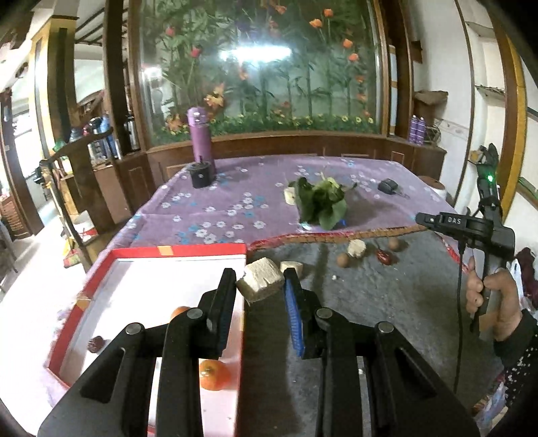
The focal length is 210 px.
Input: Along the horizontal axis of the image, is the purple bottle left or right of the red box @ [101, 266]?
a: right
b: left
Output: a
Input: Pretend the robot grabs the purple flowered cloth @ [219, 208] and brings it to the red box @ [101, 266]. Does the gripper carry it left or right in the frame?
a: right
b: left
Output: b
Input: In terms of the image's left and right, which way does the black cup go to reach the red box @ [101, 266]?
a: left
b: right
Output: a
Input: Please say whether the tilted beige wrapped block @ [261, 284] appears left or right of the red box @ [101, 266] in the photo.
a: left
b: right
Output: b
